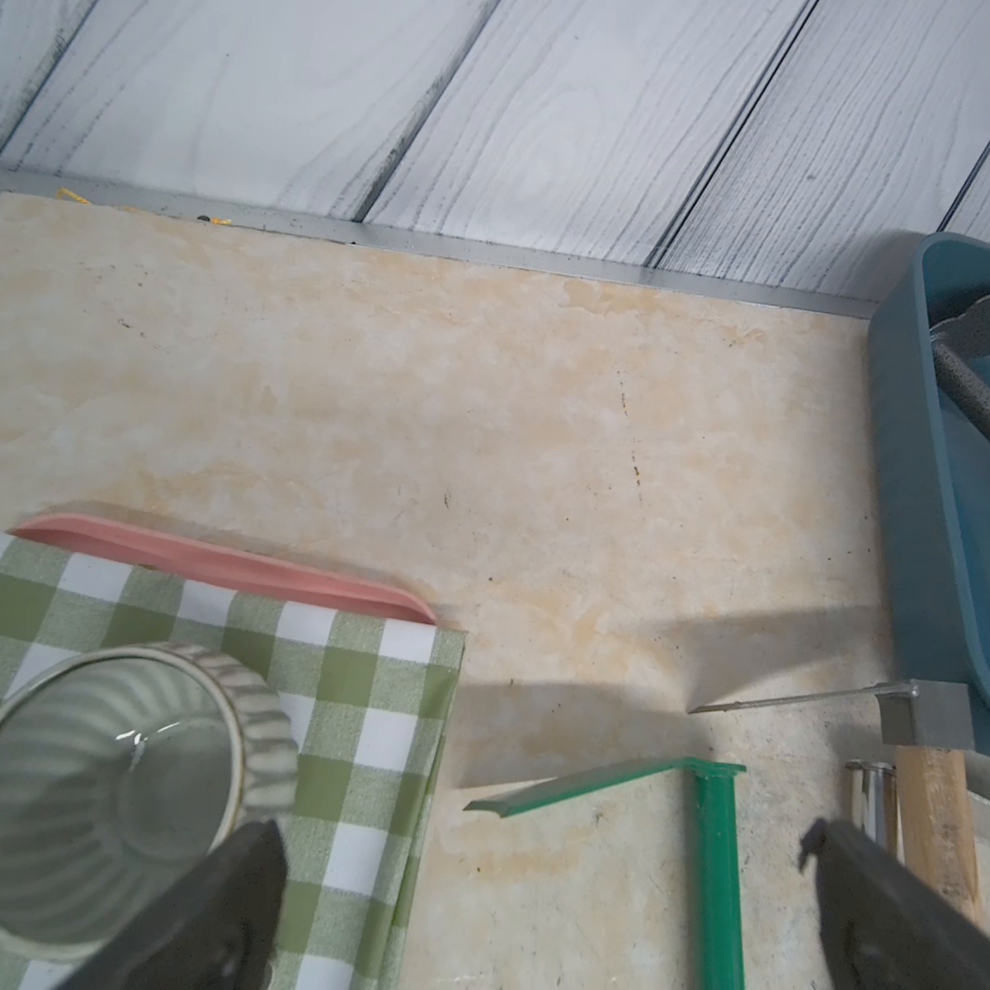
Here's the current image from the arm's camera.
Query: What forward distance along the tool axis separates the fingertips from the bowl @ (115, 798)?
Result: 9.8 centimeters more.
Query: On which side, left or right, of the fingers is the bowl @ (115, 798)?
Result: Left, as far as I can tell.
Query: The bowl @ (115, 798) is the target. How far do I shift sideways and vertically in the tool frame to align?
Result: You'd move 17.6 centimeters to the left and 11.6 centimeters down.
